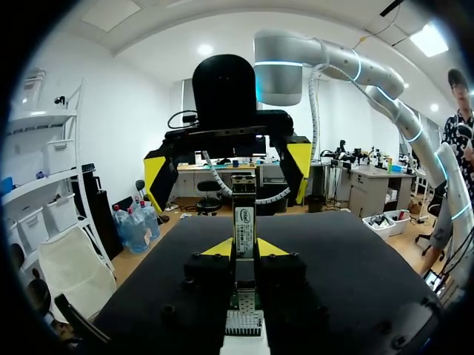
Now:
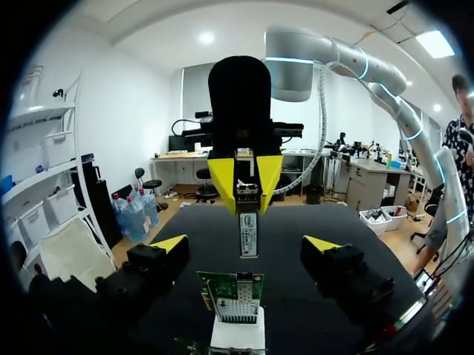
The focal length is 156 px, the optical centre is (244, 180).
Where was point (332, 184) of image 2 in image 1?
[334, 193]
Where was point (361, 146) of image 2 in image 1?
[362, 153]
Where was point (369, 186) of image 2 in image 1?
[371, 192]
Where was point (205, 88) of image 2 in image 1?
hidden
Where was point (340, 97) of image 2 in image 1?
[338, 105]
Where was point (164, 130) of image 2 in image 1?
hidden
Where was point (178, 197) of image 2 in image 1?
[179, 209]
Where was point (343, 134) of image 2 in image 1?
[343, 141]
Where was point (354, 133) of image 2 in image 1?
[354, 140]
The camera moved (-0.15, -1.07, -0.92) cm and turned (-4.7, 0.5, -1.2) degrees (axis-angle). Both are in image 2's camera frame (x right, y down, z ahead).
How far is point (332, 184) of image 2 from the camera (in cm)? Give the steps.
Same point in image 1: (334, 193)
Lens distortion: too large to triangulate
Estimated depth ~ 225.3 cm
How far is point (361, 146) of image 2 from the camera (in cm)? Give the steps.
Same point in image 1: (362, 153)
Lens distortion: too large to triangulate
Estimated depth ~ 162.0 cm
